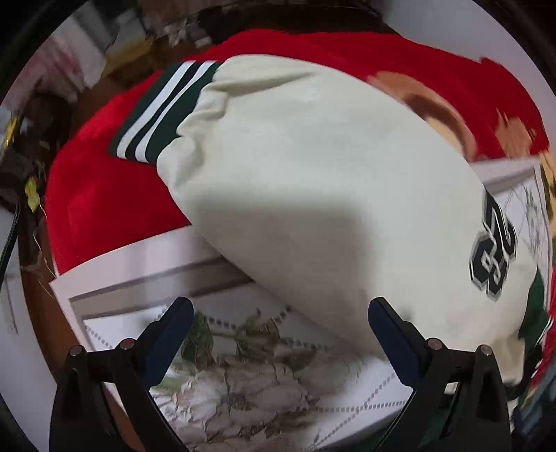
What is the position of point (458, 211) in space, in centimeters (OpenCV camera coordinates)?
(18.0, -2.4, 16.0)

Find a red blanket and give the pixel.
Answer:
(104, 195)

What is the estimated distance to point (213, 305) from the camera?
0.477 ft

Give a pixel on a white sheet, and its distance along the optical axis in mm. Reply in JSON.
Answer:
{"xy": [243, 365], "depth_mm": 138}

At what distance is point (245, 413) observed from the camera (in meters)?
0.13

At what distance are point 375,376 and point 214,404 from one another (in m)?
0.13

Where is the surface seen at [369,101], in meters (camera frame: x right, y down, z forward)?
(0.087, -0.128, 0.163)

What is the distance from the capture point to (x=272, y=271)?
14.9 centimetres

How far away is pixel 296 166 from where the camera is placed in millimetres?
157

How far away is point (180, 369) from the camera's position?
0.436ft

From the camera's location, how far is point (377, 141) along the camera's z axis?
0.16 metres

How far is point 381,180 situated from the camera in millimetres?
160

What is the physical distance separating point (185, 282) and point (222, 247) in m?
0.04

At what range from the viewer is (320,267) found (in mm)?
147

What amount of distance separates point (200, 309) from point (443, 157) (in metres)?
0.27

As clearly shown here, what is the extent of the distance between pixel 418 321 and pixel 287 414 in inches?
5.11

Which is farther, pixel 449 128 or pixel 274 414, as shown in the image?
pixel 449 128
